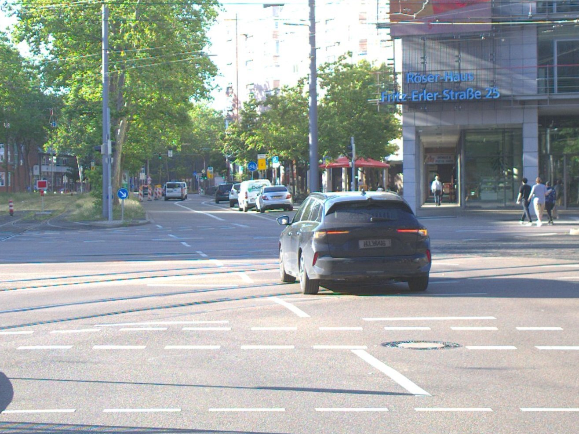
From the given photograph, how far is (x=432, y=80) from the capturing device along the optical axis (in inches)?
2486

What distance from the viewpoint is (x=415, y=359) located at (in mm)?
13406

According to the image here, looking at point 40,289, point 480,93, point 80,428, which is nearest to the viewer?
point 80,428

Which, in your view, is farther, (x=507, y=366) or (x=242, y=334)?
(x=242, y=334)

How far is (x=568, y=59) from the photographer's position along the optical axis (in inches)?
2472

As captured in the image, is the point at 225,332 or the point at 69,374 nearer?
the point at 69,374

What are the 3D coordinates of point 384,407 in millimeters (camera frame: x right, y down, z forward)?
(660, 1318, 10519)

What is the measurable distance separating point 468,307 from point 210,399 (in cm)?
830

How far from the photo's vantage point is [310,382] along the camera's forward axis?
1179cm

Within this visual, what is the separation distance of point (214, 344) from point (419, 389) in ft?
11.8

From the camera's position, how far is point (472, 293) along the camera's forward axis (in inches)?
817

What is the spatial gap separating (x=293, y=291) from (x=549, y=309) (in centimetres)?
444

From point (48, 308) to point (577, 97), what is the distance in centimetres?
4596

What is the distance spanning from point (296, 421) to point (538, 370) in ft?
11.6

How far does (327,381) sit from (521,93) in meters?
52.5

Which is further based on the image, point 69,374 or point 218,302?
point 218,302

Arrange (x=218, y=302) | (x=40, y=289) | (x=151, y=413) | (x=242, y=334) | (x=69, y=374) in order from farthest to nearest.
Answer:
(x=40, y=289) → (x=218, y=302) → (x=242, y=334) → (x=69, y=374) → (x=151, y=413)

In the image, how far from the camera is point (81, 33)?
69347mm

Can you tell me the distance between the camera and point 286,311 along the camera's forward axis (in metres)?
18.3

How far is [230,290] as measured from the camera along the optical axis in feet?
73.5

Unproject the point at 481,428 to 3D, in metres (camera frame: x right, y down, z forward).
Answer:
(1.22, 1.34, 9.63)

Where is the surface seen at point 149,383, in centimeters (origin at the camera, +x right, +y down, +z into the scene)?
(-110, 129, 1173)

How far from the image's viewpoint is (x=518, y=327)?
16.3 metres
